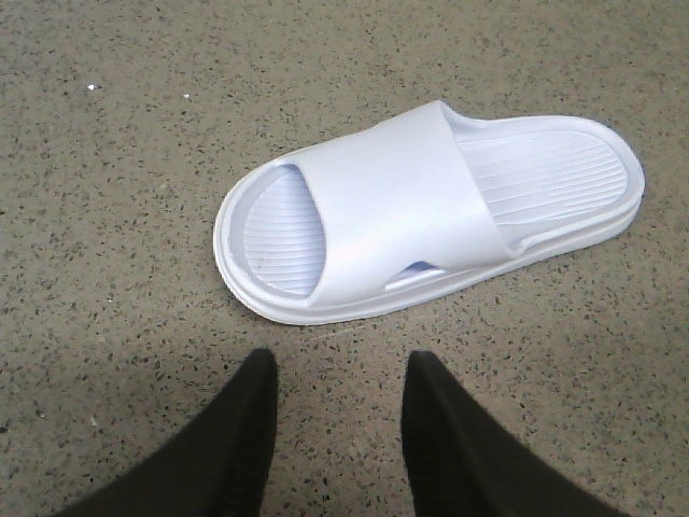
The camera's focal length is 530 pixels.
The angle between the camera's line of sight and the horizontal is 64°.
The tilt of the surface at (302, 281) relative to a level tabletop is 13°.
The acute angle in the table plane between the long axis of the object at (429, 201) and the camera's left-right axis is 17°.
